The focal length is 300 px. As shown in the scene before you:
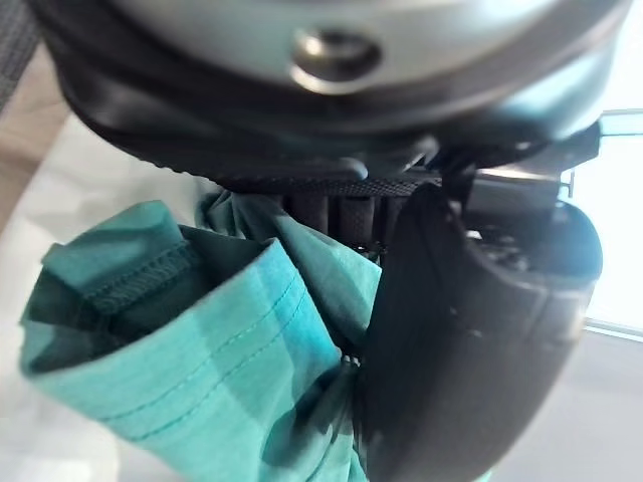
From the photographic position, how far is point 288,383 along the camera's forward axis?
0.08 meters

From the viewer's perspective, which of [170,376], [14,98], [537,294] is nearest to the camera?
[537,294]

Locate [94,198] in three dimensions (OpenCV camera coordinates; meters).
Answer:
(-0.083, -0.020, 0.103)

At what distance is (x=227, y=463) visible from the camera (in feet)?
0.25

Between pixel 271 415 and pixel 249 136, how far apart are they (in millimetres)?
69

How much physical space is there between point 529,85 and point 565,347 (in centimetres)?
4.2

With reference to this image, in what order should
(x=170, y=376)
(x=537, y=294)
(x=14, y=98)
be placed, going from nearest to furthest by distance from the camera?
1. (x=537, y=294)
2. (x=170, y=376)
3. (x=14, y=98)

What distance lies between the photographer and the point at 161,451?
6.7cm

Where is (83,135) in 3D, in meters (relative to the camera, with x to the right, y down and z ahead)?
(-0.083, -0.041, 0.098)

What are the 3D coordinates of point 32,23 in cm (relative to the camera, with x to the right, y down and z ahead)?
(-9.6, -7.5, 9.0)

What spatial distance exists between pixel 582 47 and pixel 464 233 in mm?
31

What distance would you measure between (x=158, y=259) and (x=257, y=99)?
0.05 m

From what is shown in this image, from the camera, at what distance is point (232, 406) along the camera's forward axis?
0.240 ft

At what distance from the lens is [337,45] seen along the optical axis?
4.3 cm

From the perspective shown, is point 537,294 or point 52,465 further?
point 52,465

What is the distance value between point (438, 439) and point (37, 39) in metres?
0.16

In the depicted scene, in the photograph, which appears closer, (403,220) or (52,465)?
(403,220)

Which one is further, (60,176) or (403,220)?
(60,176)

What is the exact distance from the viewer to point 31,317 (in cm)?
6.8

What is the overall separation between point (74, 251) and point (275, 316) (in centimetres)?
5.2

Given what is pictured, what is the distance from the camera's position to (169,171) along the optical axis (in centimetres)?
11.5

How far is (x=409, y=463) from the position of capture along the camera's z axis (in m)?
0.08

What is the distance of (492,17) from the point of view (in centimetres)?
3.9
